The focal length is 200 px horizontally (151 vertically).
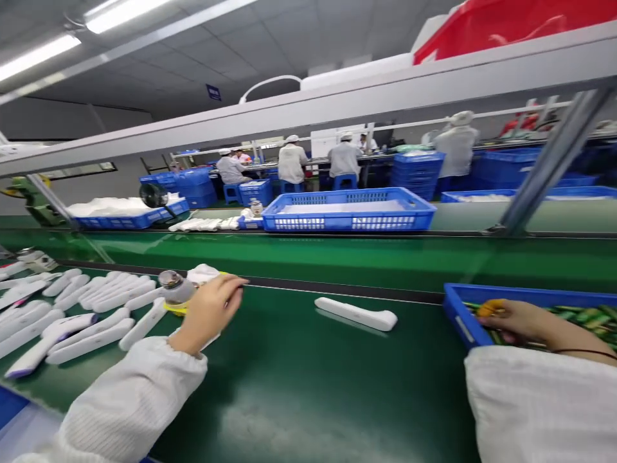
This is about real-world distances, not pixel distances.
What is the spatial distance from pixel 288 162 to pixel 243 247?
3.145 ft

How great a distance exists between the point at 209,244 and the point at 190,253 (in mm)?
84

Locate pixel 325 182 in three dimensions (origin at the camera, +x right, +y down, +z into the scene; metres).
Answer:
(0.113, -0.476, 1.535)

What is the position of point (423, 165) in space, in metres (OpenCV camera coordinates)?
(0.524, -0.412, 1.080)

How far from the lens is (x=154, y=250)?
60.8 cm

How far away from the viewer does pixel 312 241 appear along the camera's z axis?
0.595 meters

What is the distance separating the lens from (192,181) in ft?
3.867

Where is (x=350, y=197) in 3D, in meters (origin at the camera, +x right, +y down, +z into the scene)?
(0.132, -0.152, 0.718)

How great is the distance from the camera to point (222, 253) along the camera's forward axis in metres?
0.600

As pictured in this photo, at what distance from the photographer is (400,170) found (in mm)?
1129

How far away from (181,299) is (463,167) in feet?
4.097

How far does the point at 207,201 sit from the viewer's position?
126.9 centimetres

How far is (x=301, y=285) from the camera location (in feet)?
1.641

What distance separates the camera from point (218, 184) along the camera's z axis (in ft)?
4.346

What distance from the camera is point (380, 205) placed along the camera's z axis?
71.6cm

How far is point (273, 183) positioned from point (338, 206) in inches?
32.04
